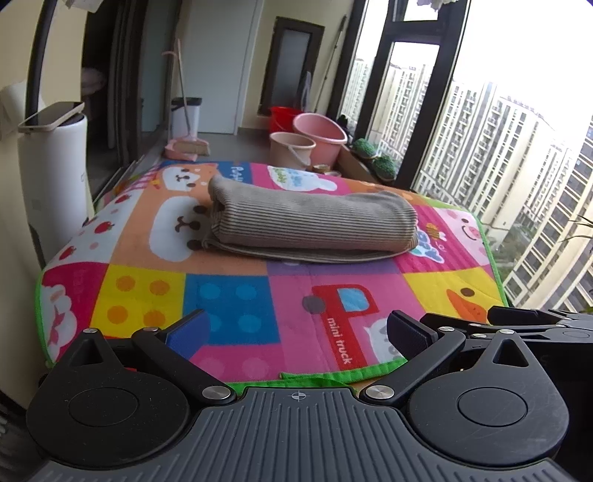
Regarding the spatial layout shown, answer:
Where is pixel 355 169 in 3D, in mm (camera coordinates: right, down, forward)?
(389, -498, 1788)

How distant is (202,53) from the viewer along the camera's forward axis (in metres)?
1.870

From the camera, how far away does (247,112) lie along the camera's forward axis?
7.671 feet

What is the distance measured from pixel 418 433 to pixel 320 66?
106.11 inches

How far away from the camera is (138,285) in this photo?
0.272 metres

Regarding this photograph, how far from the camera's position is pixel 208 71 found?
1.987 meters

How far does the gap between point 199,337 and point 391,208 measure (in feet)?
1.119

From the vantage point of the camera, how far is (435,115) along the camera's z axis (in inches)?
45.73

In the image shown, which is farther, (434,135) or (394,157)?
(394,157)

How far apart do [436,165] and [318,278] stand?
1.237 metres

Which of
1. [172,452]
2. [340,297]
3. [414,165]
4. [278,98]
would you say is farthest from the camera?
[278,98]

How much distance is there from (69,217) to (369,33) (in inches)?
97.52

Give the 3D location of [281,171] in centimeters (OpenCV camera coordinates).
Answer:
(-3.5, -15.7, 58.2)

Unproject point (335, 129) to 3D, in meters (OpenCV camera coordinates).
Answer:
(0.306, -0.923, 2.083)

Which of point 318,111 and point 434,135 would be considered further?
point 318,111

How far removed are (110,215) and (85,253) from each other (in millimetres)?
88

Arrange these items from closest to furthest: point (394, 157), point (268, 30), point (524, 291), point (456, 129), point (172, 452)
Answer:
1. point (172, 452)
2. point (524, 291)
3. point (456, 129)
4. point (394, 157)
5. point (268, 30)

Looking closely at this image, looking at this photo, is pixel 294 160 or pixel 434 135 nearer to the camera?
pixel 434 135

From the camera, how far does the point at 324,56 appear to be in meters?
2.104

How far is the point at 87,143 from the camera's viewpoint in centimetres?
163.5

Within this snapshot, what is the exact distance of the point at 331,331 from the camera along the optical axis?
28.7cm

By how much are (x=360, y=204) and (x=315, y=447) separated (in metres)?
0.370

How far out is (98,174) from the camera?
4.431 ft
